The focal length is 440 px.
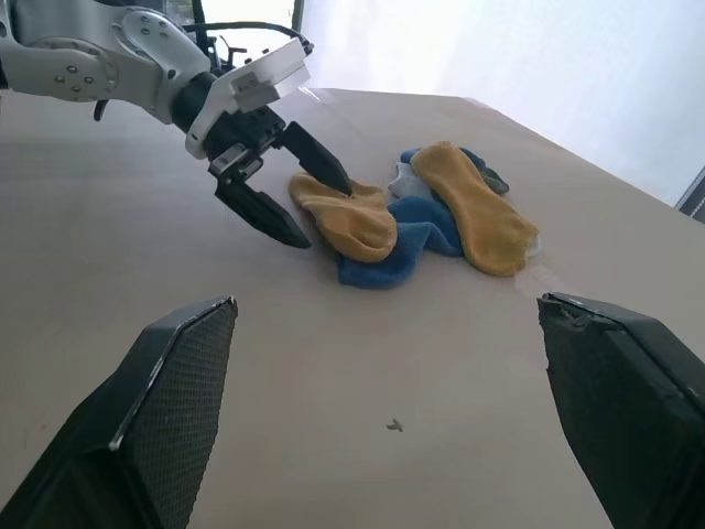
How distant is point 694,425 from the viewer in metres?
0.056

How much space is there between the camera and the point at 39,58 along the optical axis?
26.9 centimetres

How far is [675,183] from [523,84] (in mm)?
375

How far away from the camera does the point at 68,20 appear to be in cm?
27.1

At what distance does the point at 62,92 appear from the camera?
0.290m

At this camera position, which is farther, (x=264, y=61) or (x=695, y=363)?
(x=264, y=61)

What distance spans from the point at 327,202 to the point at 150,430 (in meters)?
0.313

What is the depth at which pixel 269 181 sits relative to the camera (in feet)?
1.383

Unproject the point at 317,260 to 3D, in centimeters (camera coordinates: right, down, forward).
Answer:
(-2.2, -0.2, 33.6)

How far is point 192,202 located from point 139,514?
328mm

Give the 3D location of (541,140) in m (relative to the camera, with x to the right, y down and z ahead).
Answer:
(0.348, -0.219, 0.767)

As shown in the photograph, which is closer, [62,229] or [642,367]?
[642,367]

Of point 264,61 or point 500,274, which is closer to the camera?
point 264,61

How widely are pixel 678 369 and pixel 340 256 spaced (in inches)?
10.78

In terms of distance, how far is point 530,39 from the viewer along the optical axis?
92.8 cm

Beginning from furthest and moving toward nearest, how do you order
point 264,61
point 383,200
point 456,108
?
point 456,108 → point 383,200 → point 264,61

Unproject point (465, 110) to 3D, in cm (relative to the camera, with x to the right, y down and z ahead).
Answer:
(22.5, -28.8, 81.5)

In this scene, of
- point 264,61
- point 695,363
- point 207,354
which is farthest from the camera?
point 264,61

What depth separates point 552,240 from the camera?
453mm

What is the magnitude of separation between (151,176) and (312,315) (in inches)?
8.14

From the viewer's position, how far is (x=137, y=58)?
0.286 m

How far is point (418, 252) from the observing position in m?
0.345

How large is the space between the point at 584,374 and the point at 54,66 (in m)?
0.335
